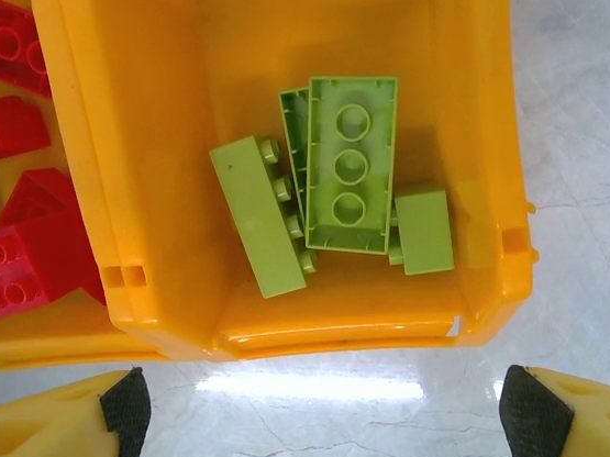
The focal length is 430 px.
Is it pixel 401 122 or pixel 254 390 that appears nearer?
pixel 401 122

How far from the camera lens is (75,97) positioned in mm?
128

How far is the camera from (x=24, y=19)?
0.599 ft

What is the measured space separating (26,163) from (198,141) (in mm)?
105

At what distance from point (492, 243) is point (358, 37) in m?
0.110

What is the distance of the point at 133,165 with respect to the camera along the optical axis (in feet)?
0.438

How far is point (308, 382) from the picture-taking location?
0.742ft

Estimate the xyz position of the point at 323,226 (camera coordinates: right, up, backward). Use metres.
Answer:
(0.007, 0.001, -0.169)

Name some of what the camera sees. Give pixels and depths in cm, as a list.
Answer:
- lime-filled orange bin (476,130): 11.6 cm

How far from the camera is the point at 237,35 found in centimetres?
19.0

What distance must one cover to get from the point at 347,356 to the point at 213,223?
96 millimetres

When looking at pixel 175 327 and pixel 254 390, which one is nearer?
pixel 175 327

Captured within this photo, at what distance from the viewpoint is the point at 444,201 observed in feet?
0.526

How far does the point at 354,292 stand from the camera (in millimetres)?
179

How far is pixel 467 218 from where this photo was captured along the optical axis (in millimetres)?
144

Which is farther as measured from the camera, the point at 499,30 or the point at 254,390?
the point at 254,390

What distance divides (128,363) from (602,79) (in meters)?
0.269

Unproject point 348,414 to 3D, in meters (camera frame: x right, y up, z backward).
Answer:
(0.023, -0.098, -0.227)
